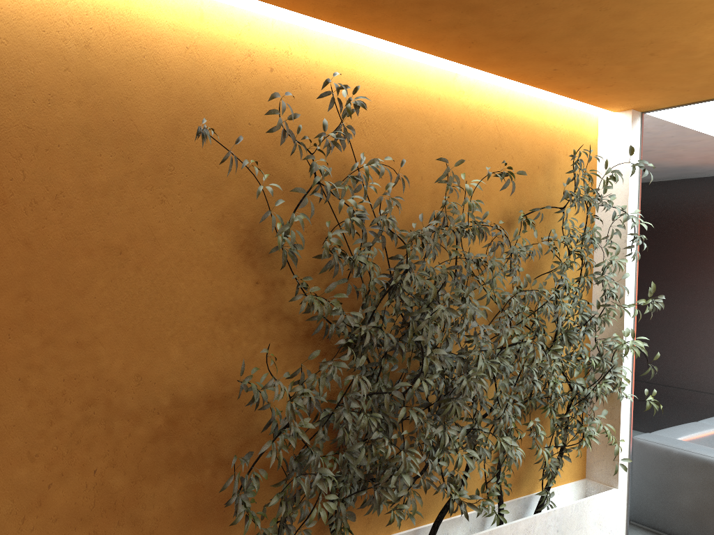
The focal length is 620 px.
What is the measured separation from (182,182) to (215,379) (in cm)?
87

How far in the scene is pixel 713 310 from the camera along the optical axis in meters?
6.78

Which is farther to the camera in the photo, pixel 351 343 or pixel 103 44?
pixel 351 343

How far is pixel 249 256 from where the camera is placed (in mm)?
2836

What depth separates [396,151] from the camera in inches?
131

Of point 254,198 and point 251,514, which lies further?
point 254,198

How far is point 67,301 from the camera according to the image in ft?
7.82

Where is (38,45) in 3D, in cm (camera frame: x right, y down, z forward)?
(-119, -83, 231)

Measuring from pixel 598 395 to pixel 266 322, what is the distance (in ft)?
7.41

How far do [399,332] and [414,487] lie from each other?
82cm

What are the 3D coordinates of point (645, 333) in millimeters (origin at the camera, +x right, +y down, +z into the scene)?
(3447, 788, 7393)

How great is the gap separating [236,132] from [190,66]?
13.2 inches

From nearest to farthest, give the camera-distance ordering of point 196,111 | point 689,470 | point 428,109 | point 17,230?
point 17,230 → point 196,111 → point 428,109 → point 689,470

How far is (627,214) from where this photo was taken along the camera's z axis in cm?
401

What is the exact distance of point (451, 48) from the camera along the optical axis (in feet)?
10.5

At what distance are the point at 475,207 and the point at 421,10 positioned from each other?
114 centimetres

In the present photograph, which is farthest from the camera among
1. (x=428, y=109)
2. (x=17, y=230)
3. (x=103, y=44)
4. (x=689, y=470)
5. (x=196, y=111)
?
(x=689, y=470)

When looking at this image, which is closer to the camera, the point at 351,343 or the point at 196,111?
the point at 196,111

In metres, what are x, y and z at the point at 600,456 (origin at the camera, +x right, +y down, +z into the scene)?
(1.71, 1.33, 4.34)

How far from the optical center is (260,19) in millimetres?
2842

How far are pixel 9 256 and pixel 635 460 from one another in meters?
4.34

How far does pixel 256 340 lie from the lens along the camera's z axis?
113 inches

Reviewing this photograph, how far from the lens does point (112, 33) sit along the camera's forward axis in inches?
96.9
